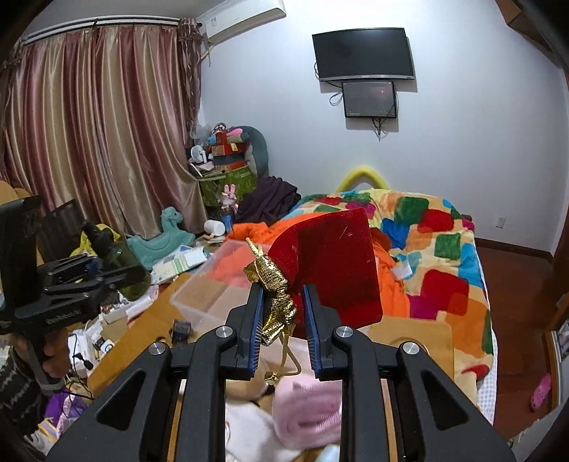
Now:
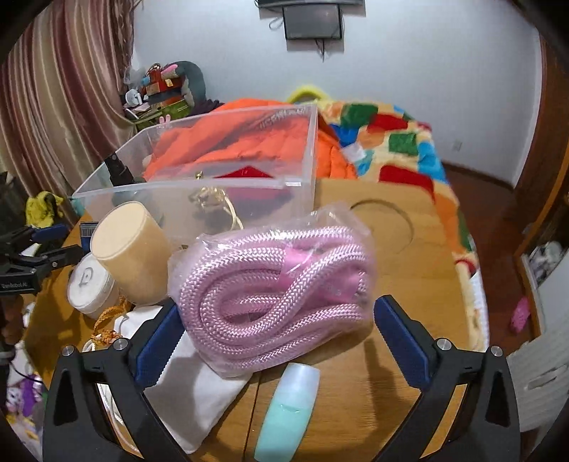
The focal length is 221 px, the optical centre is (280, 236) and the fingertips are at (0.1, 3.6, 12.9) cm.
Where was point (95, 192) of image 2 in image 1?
[188, 307]
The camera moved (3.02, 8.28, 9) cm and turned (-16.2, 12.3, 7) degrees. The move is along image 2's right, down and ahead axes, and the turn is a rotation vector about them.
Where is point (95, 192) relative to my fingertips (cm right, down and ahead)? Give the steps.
Match in image 1: (188, 307)
Lens distortion: too large to triangulate
Depth ≈ 15.2 cm
Right of the camera ≈ -17.7 cm
Down from the camera ≈ -4.2 cm
From the fingertips = (right, down, depth) − fingertips = (-17.7, -4.2, 15.2) − (0.1, 3.6, 12.9) = (-17.8, -7.8, 2.3) cm
Would closing now pinch that exact spot? no
